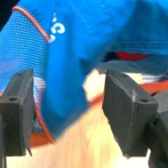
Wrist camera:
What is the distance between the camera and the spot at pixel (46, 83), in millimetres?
Looks like 141 millimetres.

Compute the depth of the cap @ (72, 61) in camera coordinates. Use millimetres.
It's 143 millimetres away.

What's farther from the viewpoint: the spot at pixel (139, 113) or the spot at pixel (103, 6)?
the spot at pixel (103, 6)

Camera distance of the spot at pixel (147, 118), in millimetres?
Its depth is about 82 millimetres.

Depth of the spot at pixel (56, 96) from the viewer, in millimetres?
Somewhere near 143 millimetres.

